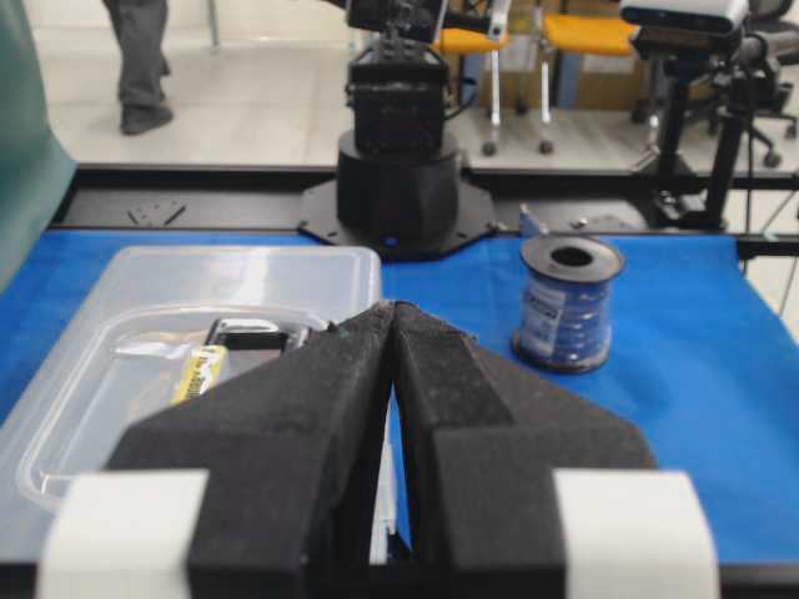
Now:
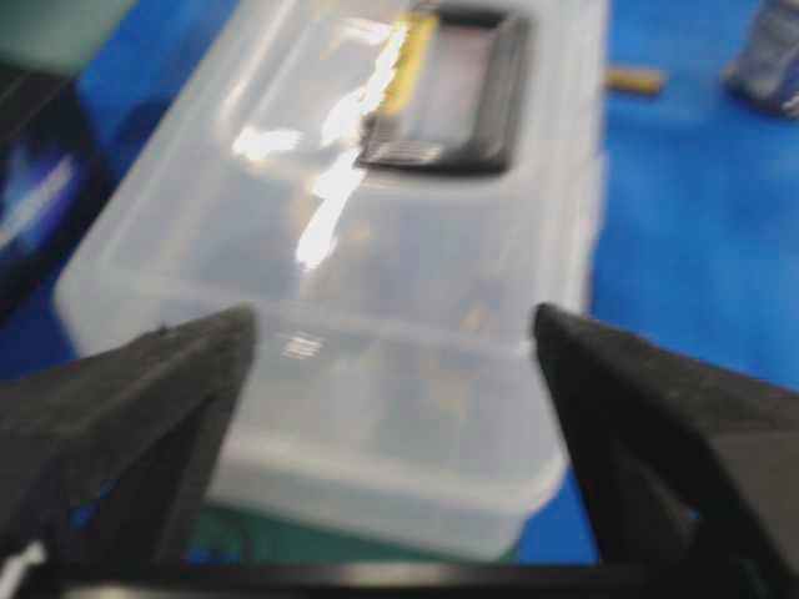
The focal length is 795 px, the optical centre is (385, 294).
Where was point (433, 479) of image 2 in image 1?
out of view
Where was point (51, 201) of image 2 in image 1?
out of view
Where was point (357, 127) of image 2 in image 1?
hidden
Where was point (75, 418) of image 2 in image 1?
on the gripper
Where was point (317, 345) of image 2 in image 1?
out of view
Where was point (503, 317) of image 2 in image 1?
out of view
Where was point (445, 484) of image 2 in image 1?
out of view
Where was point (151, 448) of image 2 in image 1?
on the gripper
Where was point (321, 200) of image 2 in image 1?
hidden
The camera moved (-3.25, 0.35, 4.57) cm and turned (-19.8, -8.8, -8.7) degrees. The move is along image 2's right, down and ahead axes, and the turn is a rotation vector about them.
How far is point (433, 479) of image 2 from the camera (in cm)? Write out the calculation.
In image 1: out of view, so can't triangulate
Estimated depth ≈ 28.6 cm
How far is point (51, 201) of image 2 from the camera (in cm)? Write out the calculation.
In image 1: out of view, so can't triangulate
Estimated depth ≈ 41.7 cm
